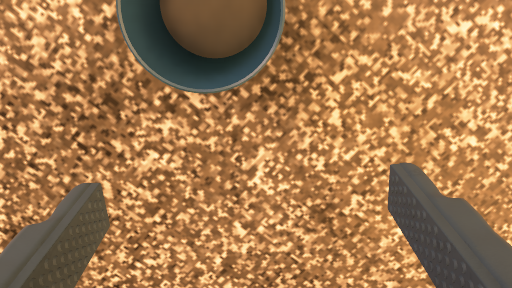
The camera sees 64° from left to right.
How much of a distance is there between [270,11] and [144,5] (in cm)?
6.8

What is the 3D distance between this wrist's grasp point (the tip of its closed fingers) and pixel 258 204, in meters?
0.147

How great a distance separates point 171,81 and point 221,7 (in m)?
0.075

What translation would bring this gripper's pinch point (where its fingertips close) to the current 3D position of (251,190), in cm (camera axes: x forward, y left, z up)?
(14.1, 0.0, -1.4)

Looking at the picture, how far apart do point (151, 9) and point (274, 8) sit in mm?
71

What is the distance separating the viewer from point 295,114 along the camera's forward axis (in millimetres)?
283

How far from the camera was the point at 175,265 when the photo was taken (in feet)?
1.071

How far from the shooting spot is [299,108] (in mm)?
281

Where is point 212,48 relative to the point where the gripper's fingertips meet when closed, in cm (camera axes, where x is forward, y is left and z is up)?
(9.4, 2.3, 8.0)

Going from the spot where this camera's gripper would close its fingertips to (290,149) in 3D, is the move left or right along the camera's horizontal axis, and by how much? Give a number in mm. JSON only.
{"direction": "right", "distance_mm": 28}

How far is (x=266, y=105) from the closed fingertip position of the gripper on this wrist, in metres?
0.127

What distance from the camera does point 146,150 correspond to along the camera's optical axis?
291mm

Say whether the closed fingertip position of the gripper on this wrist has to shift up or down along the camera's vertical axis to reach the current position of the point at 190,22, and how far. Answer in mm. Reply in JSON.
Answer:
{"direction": "up", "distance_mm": 94}

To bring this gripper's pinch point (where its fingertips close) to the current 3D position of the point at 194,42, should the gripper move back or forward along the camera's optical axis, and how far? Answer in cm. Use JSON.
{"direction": "forward", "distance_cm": 9.3}

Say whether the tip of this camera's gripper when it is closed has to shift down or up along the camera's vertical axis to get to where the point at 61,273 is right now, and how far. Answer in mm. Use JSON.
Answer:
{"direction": "down", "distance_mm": 18}

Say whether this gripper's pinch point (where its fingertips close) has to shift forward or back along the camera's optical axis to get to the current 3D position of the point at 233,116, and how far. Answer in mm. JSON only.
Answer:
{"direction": "forward", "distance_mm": 120}

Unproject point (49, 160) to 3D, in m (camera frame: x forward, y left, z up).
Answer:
(0.293, 0.146, -0.012)

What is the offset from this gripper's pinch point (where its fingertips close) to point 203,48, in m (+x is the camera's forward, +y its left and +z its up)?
(0.094, 0.029, 0.080)

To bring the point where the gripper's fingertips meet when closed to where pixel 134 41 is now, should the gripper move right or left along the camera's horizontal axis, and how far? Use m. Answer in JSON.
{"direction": "left", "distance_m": 0.054}

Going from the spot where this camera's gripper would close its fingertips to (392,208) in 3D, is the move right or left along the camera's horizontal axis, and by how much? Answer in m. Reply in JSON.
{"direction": "right", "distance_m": 0.055}
